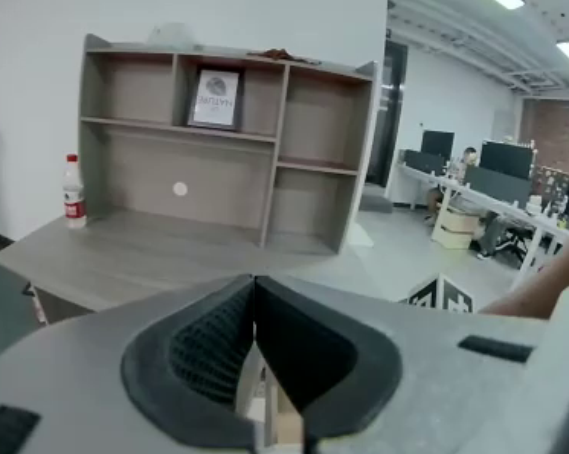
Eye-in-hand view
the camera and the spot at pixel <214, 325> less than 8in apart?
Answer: Yes.
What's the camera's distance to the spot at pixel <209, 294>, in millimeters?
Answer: 93
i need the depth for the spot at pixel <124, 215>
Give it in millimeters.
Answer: 676
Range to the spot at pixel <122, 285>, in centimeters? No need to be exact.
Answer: 44
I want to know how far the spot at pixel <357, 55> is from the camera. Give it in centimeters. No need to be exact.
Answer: 59
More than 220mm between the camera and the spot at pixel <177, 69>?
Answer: Yes.
